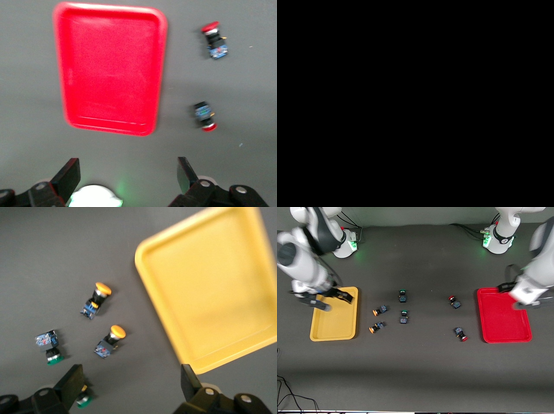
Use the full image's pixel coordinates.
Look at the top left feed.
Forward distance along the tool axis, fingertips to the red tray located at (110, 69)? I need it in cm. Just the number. 29.7
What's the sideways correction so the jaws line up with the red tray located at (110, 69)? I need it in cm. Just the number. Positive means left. 6.9
